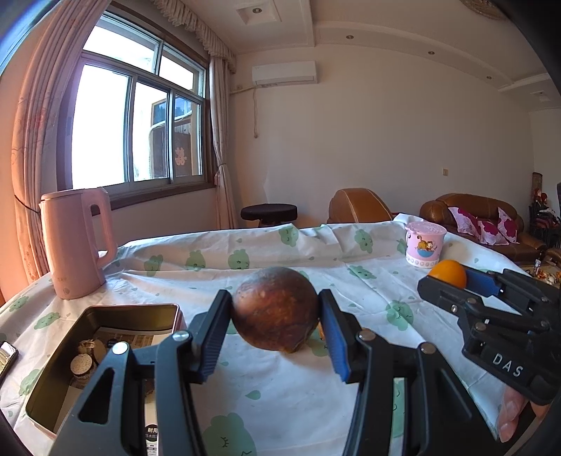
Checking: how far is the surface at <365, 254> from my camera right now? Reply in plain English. I'd say 1.5 ft.
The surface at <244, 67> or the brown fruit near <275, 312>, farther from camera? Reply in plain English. Looks like the surface at <244, 67>.
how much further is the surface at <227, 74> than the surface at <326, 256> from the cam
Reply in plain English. Approximately 5.4 ft.
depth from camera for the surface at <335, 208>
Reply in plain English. The depth is 6.1 ft.
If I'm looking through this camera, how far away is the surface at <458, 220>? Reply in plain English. It's about 5.4 ft away.
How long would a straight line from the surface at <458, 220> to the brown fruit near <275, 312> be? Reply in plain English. Straight line: 8.3 ft.
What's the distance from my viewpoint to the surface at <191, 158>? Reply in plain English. Roughly 6.9 ft.
